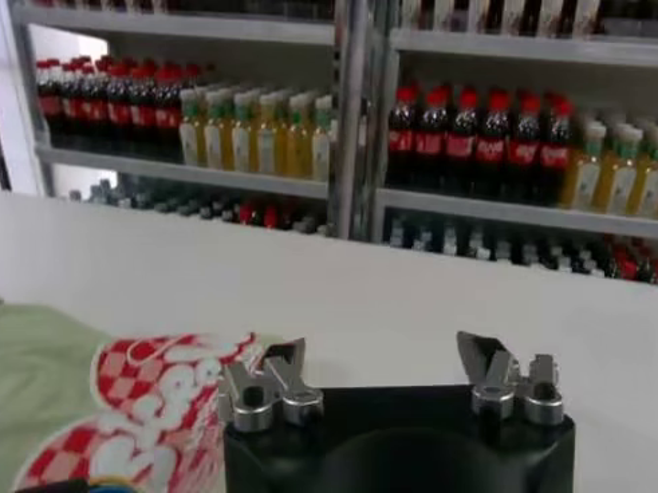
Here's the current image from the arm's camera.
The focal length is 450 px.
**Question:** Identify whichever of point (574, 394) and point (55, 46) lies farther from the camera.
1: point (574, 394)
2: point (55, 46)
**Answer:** 2

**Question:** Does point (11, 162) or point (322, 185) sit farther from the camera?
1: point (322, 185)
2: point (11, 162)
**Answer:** 2

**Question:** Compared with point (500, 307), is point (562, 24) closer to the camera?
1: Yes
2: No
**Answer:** 2

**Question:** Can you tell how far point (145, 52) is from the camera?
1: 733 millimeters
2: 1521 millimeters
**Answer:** 2

